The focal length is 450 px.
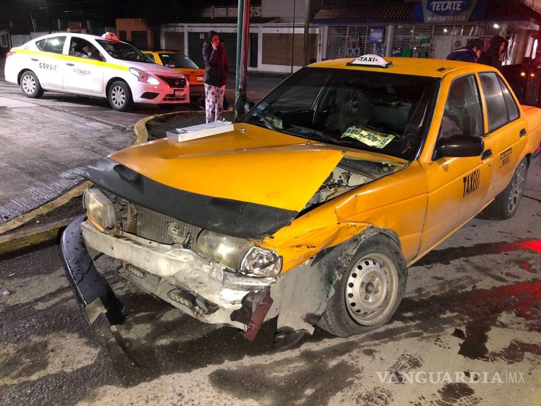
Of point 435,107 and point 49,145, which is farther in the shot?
point 49,145

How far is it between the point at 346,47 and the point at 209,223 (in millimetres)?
29048

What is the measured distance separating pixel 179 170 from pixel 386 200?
1.35 m

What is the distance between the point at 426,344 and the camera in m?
2.99

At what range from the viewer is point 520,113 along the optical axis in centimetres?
490

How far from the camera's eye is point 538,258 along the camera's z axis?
4.39 m

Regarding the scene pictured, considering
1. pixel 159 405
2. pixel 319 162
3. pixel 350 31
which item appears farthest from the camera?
pixel 350 31

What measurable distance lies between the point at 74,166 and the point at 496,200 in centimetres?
530

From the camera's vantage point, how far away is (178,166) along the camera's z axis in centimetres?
295

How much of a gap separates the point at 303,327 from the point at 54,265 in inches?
91.6

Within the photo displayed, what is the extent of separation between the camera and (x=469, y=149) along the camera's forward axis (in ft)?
10.6

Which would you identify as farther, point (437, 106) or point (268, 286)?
point (437, 106)

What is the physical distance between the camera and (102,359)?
268 cm

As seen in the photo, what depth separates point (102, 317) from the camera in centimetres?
287

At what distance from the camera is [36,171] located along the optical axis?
584 cm

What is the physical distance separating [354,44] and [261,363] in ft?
94.9

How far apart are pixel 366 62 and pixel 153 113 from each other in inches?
304

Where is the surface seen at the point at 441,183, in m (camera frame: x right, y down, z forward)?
(1.26, -0.15, 3.35)

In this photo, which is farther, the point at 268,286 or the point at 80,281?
the point at 80,281

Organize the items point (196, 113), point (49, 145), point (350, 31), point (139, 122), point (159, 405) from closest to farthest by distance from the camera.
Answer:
point (159, 405), point (49, 145), point (139, 122), point (196, 113), point (350, 31)

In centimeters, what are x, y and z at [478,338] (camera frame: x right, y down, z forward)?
(142, 92, 310)

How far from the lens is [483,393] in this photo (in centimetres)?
257

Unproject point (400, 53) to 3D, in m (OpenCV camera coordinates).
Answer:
(7.62, -8.76, 26.58)
